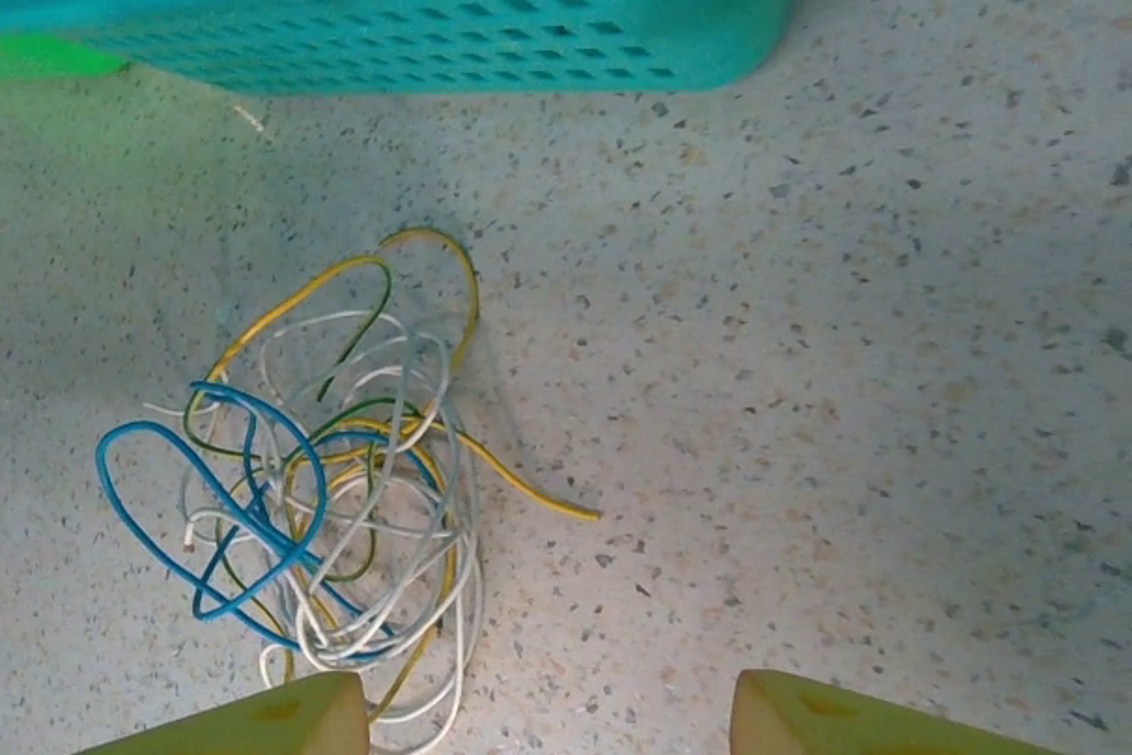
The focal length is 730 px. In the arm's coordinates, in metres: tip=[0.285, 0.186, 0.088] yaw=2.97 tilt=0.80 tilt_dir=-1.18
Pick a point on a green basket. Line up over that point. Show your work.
Green basket: at (0, 56)
Going straight down, the gripper lands at: (719, 652)
Error right in the image ≈ -0.272 m
Error up in the image ≈ 0.228 m
Image right, in the arm's axes = (cos(yaw), sin(yaw)) = (cos(2.97), sin(2.97)) = (-0.985, 0.171)
Image up, in the arm's axes = (-sin(yaw), cos(yaw)) = (-0.171, -0.985)
Move = error right × image right + error up × image up = -0.272 × (-0.985, 0.171) + 0.228 × (-0.171, -0.985) = (0.229, -0.271) m
Target = tip + move = (0.285, 0.186) + (0.229, -0.271) = (0.514, -0.085) m
Length of the move = √(0.229² + (-0.271)²) = 0.355 m
Lined up already (within 0.02 m)? 0.355 ≥ 0.02, so no
